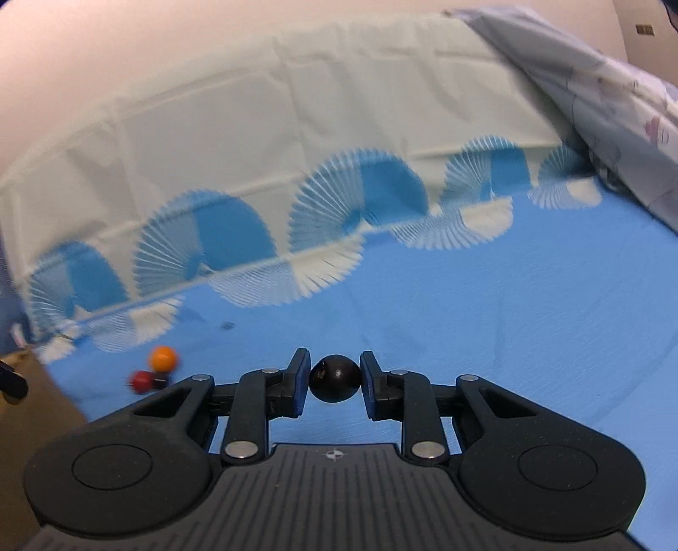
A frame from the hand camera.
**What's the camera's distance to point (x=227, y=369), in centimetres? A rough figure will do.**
In camera coordinates, point (x=227, y=369) has a depth of 35 centimetres.

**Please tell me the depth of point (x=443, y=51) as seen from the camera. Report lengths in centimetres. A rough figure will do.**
The camera sees point (x=443, y=51) at a depth of 51 centimetres.

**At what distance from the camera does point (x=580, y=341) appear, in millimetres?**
Point (x=580, y=341) has a depth from the camera of 254 millimetres.

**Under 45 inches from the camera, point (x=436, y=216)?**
Yes

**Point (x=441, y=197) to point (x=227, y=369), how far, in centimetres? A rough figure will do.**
A string stretched from point (x=441, y=197) to point (x=227, y=369) would measure 49 centimetres.

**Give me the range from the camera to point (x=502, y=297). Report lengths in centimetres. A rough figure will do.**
Measured from the camera, point (x=502, y=297) is 35 centimetres away.

